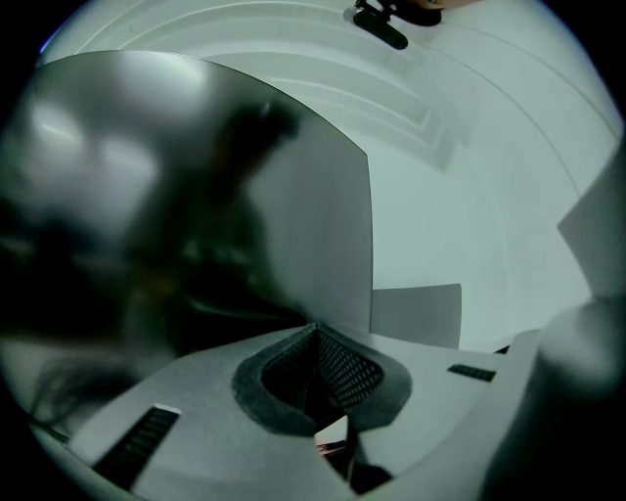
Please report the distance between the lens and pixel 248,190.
10.6 cm

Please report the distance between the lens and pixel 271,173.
11.5 cm

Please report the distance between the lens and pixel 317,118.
14.0 cm

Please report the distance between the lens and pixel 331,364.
8.4 cm

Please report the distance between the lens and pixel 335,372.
7.9 cm

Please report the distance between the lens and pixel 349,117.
45.7 cm

